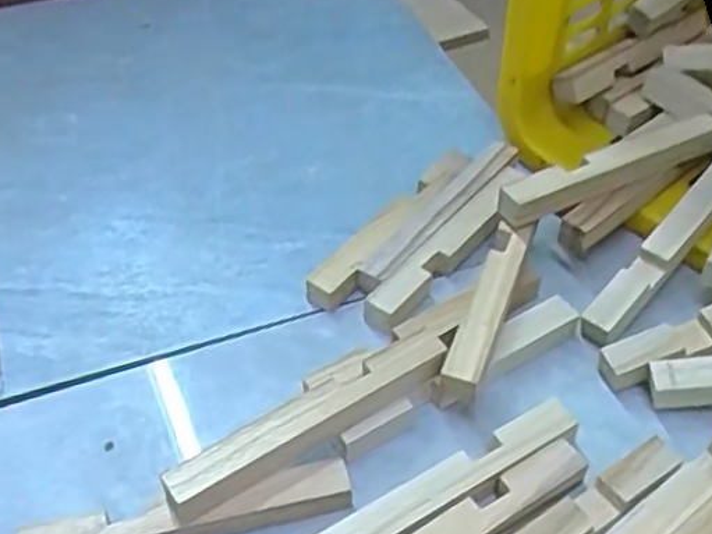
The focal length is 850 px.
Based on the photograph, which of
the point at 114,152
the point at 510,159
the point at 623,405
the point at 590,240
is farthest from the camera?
the point at 114,152

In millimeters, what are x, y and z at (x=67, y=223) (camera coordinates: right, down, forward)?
(-184, -28, 540)

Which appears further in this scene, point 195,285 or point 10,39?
point 10,39

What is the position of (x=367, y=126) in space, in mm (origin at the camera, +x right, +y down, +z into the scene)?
(8, -103, 628)

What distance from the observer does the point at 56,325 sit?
48.2cm

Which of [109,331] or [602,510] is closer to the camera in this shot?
[602,510]

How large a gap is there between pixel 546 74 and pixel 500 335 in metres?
0.20

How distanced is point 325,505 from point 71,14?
0.51 metres

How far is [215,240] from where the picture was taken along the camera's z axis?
533mm

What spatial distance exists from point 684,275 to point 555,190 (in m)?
0.09

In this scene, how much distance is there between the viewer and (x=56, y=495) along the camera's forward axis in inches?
16.03

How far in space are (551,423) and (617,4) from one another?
0.31m

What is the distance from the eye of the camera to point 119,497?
0.41m

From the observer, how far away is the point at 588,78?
1.865ft

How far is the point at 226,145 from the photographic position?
603 mm

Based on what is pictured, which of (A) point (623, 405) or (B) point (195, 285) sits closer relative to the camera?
(A) point (623, 405)

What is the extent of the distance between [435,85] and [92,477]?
1.251 ft

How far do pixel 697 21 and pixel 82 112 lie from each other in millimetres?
457

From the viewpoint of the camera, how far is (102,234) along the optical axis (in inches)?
21.02

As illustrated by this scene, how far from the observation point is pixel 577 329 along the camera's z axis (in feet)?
1.55

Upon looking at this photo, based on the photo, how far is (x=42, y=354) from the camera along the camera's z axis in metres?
0.47

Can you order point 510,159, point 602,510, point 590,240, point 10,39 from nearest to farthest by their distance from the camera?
point 602,510 → point 590,240 → point 510,159 → point 10,39

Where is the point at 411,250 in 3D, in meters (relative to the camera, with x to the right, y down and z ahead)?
(0.033, -0.010, 0.503)
